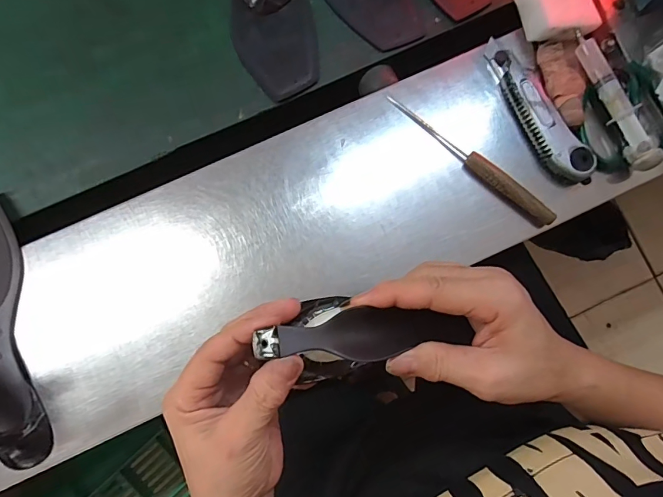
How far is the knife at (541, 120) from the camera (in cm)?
41.6
